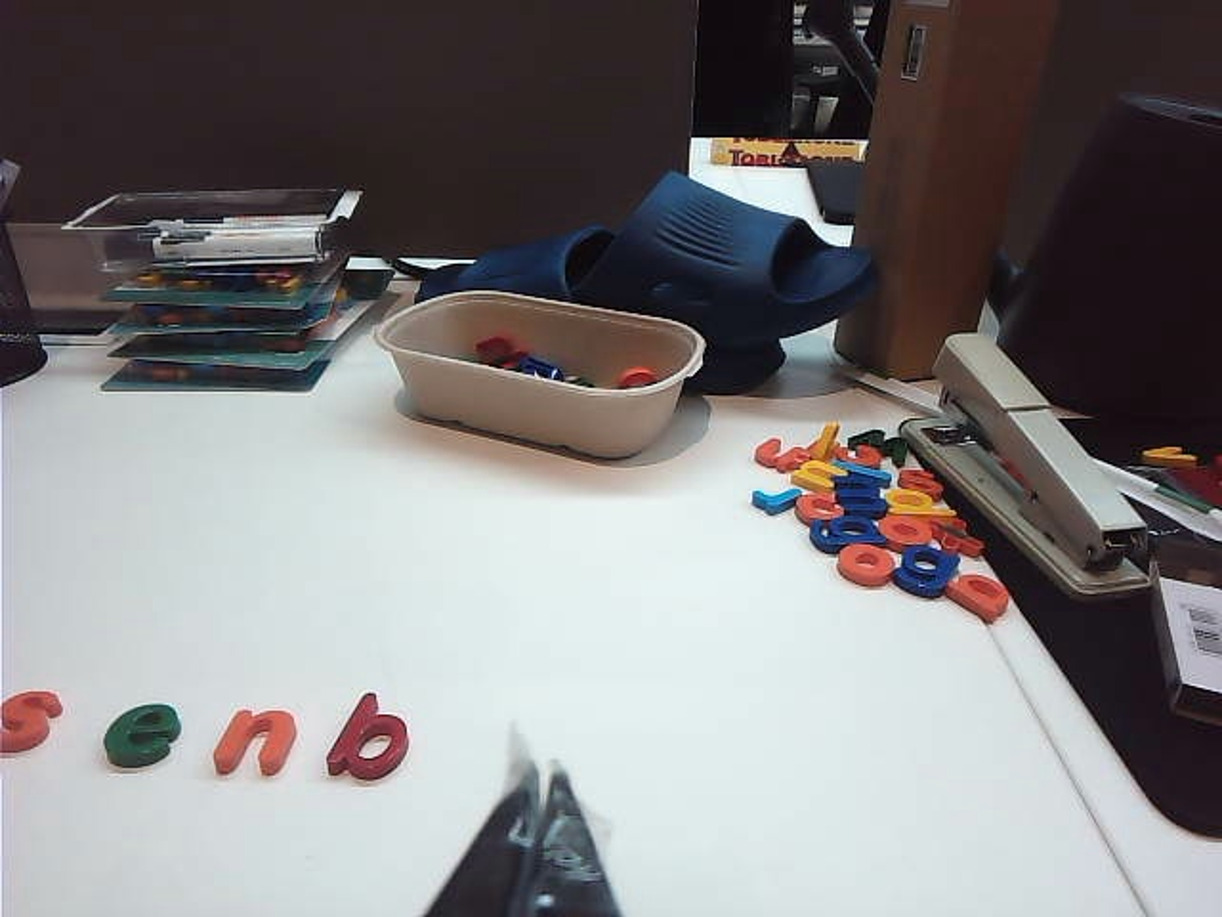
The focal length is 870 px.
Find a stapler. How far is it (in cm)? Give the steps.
Location: (999, 444)
Opposite edges: (989, 518), (1072, 439)
Span in pixels = √((1072 − 989)² + (518 − 439)²) = 115 px
True span ≈ 5.1 cm
Distance from the camera = focal length × true span ÷ span in pixels = 870 × 5.1 ÷ 115 = 38.6 cm
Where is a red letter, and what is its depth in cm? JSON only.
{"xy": [367, 725], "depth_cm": 30.0}
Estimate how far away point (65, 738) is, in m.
0.297
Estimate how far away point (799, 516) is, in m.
0.424
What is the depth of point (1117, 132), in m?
0.489
